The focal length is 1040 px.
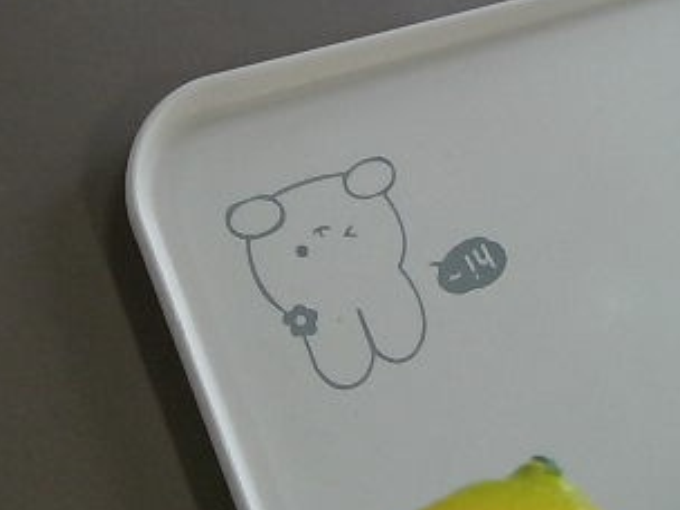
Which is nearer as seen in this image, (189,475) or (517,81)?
(189,475)

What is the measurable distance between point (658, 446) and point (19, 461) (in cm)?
20.8

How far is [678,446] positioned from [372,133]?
0.15 metres

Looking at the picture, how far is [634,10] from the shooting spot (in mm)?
394

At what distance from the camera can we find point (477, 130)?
0.35 meters

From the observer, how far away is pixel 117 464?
0.28m

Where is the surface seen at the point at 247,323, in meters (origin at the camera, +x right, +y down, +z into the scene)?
(-0.026, 0.019, 0.302)

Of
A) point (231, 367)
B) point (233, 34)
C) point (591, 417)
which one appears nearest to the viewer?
point (231, 367)

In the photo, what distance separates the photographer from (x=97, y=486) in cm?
27.8

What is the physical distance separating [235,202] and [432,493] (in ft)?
0.34

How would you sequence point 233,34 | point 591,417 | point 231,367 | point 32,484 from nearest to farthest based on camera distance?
point 32,484
point 231,367
point 233,34
point 591,417

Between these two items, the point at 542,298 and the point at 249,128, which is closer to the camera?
the point at 249,128

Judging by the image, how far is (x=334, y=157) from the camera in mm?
324

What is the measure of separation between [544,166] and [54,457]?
186 millimetres

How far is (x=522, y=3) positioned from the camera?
35.5cm

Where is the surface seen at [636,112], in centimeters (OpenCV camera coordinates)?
(11.2, -5.3, 38.3)

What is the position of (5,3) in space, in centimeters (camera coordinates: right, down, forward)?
(-9.3, -7.0, 29.1)

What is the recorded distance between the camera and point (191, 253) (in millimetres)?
298

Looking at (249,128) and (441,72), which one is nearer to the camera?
(249,128)

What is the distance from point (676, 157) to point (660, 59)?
40 mm

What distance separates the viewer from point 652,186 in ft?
1.24

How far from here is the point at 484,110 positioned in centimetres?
35.3

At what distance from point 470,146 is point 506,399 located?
8.4 cm
